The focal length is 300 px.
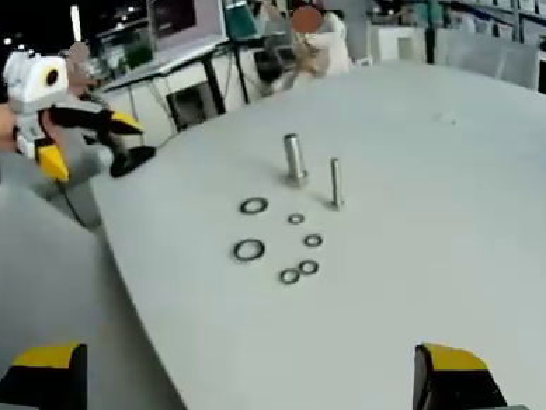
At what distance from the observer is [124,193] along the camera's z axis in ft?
1.527

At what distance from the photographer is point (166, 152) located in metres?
0.580

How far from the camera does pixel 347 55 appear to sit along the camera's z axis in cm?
195.2

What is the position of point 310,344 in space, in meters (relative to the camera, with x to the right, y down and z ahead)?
(0.030, 0.103, 0.203)

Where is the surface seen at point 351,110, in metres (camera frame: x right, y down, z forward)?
(0.170, -0.201, 0.599)

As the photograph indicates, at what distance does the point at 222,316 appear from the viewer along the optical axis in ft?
0.775

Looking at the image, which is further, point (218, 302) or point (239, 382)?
point (218, 302)

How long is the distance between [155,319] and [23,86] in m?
0.306

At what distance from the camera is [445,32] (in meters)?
0.890

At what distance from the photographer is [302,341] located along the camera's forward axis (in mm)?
206

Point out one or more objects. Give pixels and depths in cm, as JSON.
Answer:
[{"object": "small washers", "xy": [313, 240], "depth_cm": 29.6}]

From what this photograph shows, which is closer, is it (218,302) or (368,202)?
(218,302)

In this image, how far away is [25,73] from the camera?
9.07 inches

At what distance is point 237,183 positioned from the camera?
41.8 centimetres

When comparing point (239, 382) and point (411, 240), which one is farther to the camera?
point (411, 240)

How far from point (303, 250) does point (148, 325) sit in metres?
0.163

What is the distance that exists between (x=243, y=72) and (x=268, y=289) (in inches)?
90.70

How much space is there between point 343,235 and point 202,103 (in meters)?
2.923
